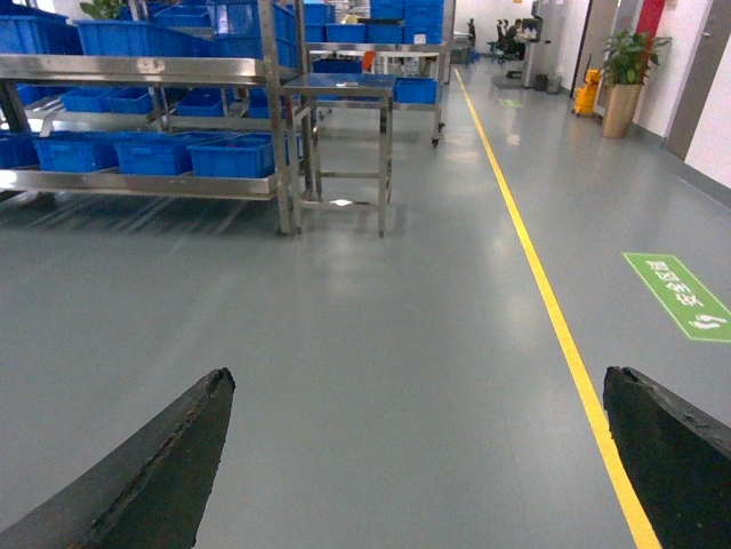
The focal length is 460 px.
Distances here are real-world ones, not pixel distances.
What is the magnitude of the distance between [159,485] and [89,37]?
2611mm

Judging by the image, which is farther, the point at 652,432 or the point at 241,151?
the point at 241,151

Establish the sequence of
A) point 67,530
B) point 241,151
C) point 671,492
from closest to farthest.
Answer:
point 67,530 → point 671,492 → point 241,151

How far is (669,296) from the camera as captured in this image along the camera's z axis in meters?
2.06

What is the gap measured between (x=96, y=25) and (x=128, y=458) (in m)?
2.56

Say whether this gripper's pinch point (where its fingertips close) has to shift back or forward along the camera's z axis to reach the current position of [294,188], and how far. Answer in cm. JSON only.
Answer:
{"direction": "forward", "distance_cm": 234.2}

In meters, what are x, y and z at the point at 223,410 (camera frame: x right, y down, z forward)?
(-0.031, 0.026, 0.095)

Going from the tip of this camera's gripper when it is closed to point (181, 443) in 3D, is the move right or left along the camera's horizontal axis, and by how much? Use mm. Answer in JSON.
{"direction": "left", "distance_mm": 41}

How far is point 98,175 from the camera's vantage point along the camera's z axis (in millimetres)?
2320

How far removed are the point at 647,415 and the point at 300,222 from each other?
2.54 meters

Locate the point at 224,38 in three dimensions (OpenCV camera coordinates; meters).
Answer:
(-0.772, -1.286, 2.382)

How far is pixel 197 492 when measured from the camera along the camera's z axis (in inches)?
3.36

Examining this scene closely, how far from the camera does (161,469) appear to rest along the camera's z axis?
0.07 meters

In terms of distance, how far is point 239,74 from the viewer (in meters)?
2.01

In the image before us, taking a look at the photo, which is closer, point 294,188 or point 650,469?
point 650,469

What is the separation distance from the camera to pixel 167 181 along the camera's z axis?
2.30 m

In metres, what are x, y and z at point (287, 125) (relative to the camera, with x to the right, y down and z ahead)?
(-0.426, -0.796, 2.285)

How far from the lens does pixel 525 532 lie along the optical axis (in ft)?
3.65

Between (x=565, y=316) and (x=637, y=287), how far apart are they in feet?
1.63

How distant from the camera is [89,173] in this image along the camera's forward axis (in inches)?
91.81

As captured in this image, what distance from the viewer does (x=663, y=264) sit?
2333 millimetres

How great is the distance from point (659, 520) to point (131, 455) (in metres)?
0.09

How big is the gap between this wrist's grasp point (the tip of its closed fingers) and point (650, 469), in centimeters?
4.7

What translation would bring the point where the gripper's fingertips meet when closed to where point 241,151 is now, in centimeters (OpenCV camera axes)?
(-64.0, -66.6, 210.8)

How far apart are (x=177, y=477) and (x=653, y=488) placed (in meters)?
0.09

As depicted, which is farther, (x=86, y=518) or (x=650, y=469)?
(x=650, y=469)

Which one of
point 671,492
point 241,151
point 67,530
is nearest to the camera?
point 67,530
